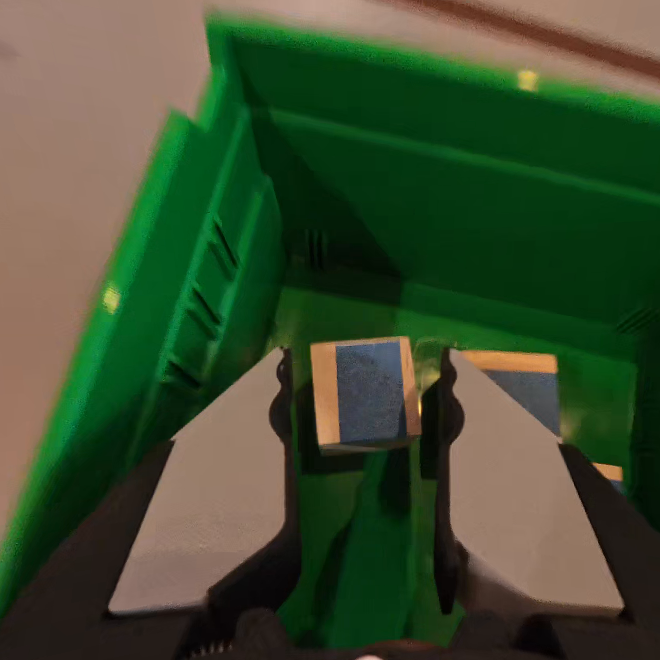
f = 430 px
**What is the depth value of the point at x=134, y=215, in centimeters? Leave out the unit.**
11.4

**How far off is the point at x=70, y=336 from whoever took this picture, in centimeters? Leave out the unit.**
21.5

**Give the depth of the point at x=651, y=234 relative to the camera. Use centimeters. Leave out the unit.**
15.5

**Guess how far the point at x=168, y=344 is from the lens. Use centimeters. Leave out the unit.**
12.7

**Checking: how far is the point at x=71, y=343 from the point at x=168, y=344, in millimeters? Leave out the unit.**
114

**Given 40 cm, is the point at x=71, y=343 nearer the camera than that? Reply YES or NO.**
YES

